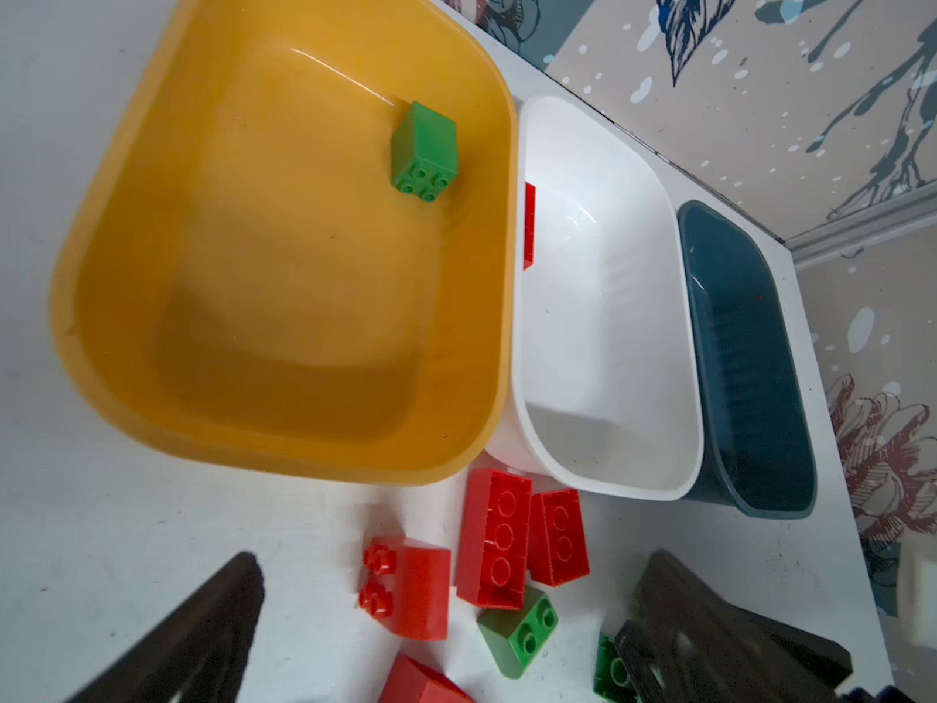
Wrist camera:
If the gripper moved a little to the left in this view, would it get closer to the green square brick at (606,679)?
No
Seen from the wrist camera, if the arm fetches the green square brick at (606,679) and brings it back to the gripper's starting point, is the trip back a move to the left?
Yes
Assuming grippers parked at each side edge of the image and the closer one picks things up, will the left gripper pick up the yellow container at (282,309)?
Yes
